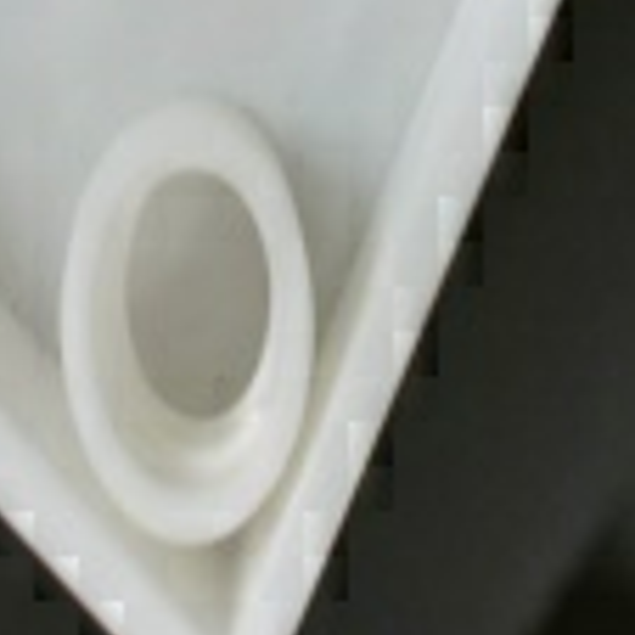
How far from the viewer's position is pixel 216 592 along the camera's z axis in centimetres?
13.4

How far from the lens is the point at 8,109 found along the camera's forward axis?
135 millimetres

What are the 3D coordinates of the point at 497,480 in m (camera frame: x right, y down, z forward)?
(0.031, 0.016, 0.151)

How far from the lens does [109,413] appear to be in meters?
0.119

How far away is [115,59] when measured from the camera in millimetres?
135

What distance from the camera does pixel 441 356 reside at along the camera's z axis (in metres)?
0.148

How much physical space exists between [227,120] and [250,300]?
0.100 ft

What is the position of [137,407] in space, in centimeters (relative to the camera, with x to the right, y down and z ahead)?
(-2.7, 0.8, 13.1)

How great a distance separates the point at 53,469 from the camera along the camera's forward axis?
0.118 m

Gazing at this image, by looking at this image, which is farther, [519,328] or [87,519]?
[519,328]

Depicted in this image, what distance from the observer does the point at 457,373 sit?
0.149 m

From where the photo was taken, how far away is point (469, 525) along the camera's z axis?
152 millimetres

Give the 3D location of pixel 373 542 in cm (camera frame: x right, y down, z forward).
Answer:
(1.0, 2.2, 15.1)

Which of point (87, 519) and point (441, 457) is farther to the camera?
point (441, 457)

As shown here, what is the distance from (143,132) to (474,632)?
78 mm

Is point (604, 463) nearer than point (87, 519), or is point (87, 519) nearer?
point (87, 519)

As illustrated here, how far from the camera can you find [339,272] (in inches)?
5.48

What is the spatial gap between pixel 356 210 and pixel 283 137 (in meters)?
0.013

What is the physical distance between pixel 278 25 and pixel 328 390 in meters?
0.034

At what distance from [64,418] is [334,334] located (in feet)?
0.134
